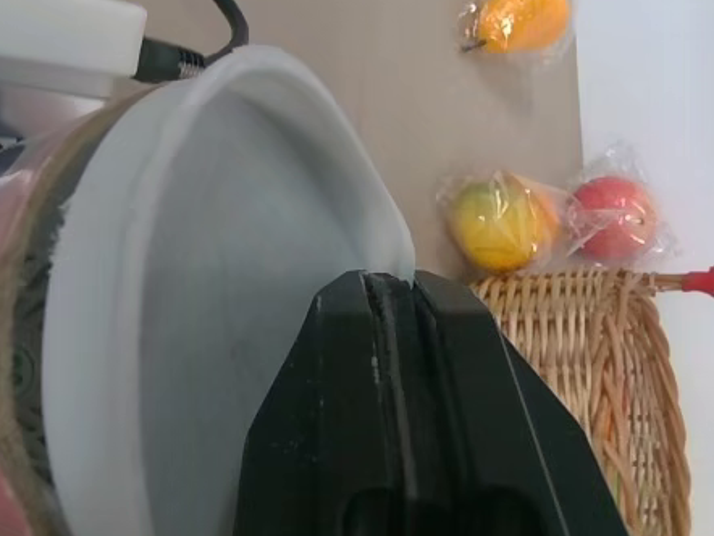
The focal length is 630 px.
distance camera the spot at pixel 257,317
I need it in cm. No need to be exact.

10 cm

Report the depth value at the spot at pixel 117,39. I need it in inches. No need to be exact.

5 in

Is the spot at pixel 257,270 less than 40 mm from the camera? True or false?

False

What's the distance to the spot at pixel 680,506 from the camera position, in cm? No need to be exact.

45 cm

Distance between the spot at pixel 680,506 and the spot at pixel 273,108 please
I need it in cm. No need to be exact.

48 cm

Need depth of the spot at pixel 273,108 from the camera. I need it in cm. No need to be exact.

8 cm

